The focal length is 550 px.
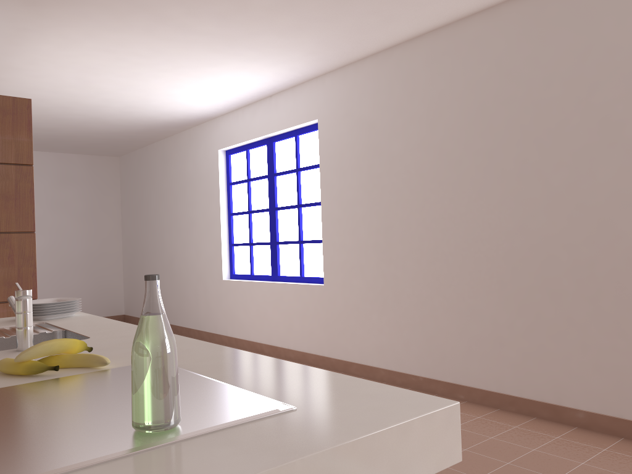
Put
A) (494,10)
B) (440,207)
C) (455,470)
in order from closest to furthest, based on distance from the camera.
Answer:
(455,470) → (494,10) → (440,207)

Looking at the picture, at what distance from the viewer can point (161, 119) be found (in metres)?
6.02

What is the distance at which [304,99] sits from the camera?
4.85m

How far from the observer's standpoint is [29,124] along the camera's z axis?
326 centimetres

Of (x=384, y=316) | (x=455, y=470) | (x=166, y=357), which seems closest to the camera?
(x=166, y=357)

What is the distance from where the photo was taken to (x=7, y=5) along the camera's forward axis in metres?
3.14

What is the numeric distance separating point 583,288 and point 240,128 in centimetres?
377

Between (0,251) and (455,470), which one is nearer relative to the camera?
(455,470)

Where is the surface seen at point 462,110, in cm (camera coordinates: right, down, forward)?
(96, -83, 358)

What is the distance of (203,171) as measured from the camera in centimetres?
630

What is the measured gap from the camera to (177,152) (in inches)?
268

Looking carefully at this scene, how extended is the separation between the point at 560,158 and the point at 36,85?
4.14m

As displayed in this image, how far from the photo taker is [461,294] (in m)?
3.62

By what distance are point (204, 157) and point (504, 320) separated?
405cm

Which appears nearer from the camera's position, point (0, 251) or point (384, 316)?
point (0, 251)

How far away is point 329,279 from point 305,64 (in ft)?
5.79

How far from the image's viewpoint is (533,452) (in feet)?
8.89

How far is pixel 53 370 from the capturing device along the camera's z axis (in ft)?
3.99

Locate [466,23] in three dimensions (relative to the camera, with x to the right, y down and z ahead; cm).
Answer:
(97, -138, 355)

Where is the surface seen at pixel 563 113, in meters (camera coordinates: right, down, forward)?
(1.39, -0.69, 3.07)

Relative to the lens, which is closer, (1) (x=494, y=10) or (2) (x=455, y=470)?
(2) (x=455, y=470)

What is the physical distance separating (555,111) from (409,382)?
6.81ft

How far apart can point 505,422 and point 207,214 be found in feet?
13.5
